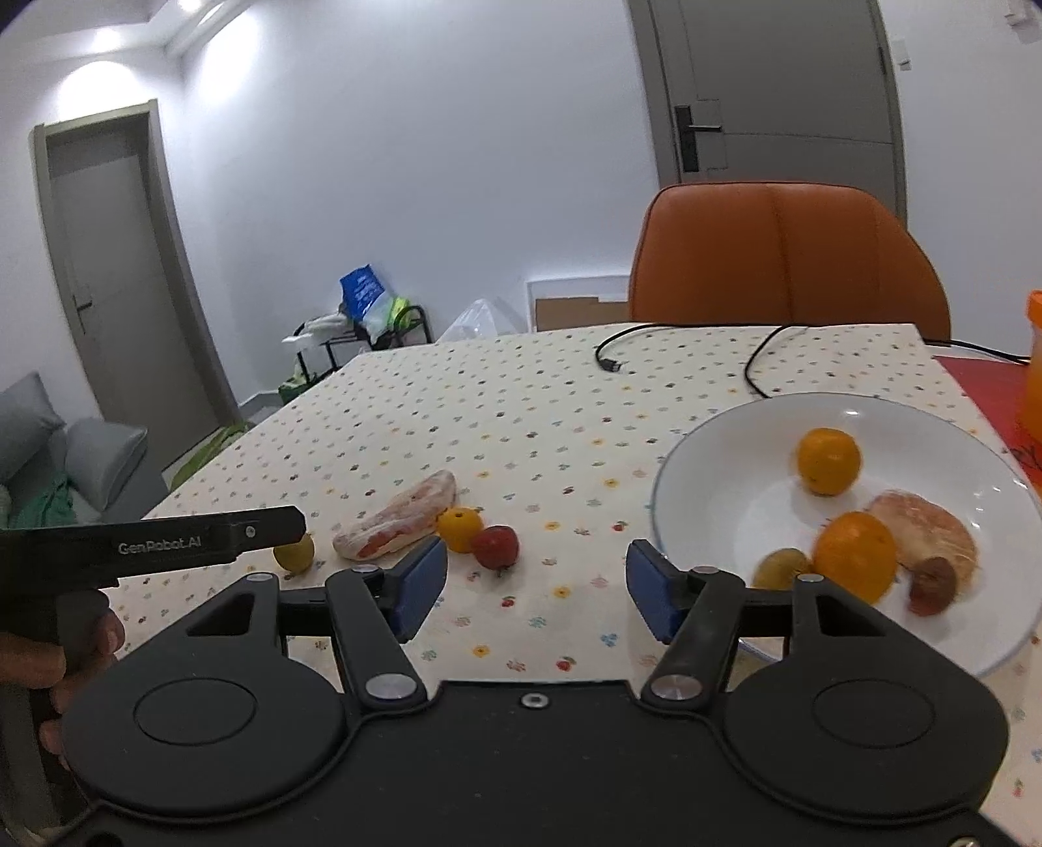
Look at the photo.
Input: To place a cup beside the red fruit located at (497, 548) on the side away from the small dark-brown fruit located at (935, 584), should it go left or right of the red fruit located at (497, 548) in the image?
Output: left
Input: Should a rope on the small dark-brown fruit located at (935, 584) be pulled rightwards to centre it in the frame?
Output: no
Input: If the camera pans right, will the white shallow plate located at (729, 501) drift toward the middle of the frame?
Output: yes
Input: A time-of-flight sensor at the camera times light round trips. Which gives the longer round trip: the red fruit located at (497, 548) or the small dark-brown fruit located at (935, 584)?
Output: the red fruit
